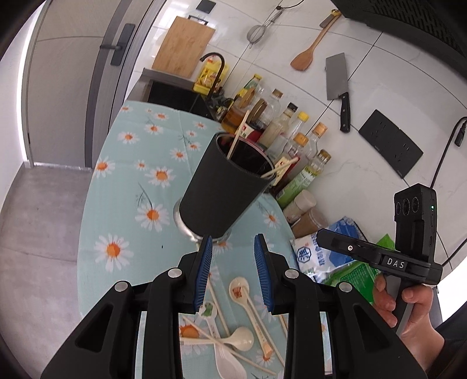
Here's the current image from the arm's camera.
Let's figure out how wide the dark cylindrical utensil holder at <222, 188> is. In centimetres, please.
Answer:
roughly 9.5 centimetres
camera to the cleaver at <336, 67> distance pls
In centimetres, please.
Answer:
roughly 40.0 centimetres
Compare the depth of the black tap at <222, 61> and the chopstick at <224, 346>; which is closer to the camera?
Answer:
the chopstick
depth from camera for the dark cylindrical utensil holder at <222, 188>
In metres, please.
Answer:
roughly 0.237 metres
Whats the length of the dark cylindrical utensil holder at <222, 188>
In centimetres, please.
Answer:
roughly 18.3 centimetres
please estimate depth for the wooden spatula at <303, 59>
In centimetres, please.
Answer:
roughly 51.1 centimetres
